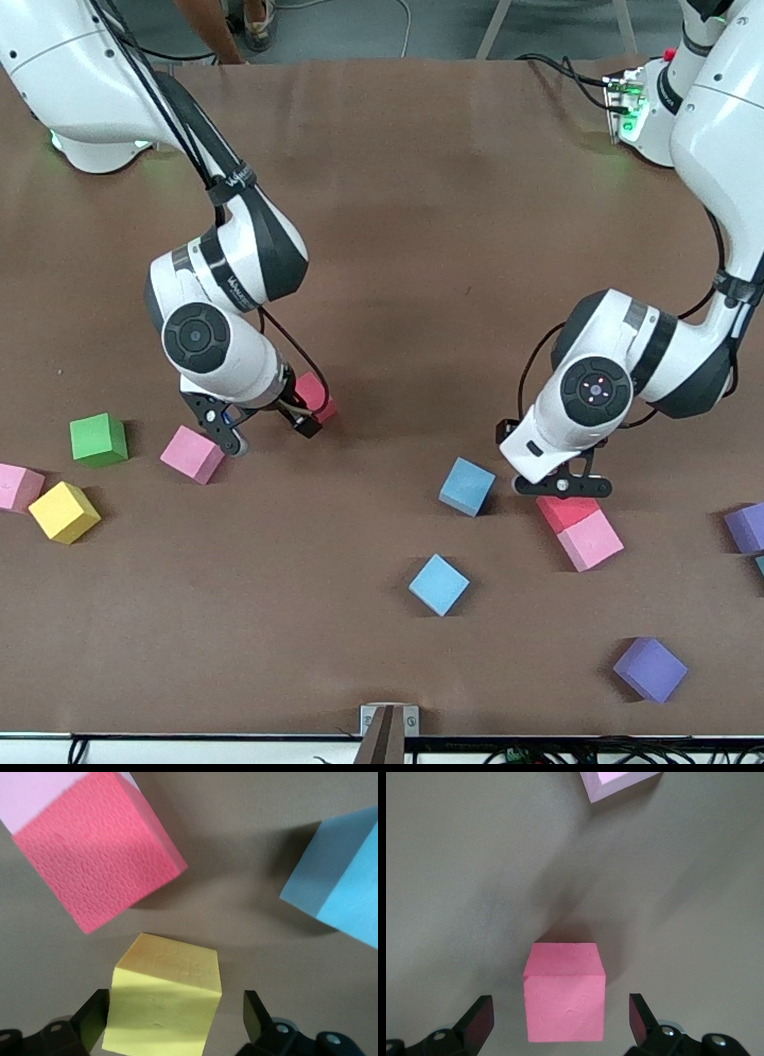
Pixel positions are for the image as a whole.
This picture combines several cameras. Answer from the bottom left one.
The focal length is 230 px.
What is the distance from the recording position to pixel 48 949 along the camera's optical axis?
7.59 inches

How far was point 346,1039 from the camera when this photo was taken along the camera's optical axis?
9.5 centimetres

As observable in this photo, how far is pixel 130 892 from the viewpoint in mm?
113

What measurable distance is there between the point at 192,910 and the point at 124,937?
0.197ft

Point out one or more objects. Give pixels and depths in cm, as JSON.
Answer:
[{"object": "yellow block", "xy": [162, 1006], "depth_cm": 13.0}]

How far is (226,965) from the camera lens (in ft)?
0.612

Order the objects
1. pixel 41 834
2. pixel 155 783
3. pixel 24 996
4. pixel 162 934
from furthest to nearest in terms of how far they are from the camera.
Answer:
pixel 24 996 > pixel 162 934 > pixel 155 783 > pixel 41 834

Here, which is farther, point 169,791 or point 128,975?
point 169,791

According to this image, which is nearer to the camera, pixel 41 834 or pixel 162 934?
pixel 41 834

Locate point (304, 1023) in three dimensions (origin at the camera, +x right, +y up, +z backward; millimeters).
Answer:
(99, -93, -197)

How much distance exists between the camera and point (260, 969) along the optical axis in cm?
18.6

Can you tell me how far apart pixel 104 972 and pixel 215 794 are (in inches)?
6.45

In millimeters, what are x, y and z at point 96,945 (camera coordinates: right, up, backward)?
(-78, -24, -189)

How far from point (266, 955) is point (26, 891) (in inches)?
7.76

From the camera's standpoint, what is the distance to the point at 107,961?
0.192 metres

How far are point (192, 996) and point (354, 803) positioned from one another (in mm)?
161

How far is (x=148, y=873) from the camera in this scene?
0.361 feet

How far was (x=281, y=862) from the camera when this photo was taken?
16.2 centimetres
